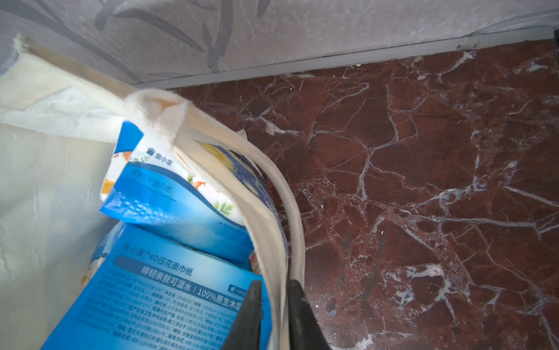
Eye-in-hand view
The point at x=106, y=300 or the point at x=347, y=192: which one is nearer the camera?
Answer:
point at x=106, y=300
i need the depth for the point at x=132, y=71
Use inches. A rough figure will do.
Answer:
18
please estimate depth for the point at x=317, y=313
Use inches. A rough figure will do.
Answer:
13
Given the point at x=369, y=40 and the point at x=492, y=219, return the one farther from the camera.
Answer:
point at x=369, y=40
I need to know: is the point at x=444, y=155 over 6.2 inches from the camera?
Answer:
Yes
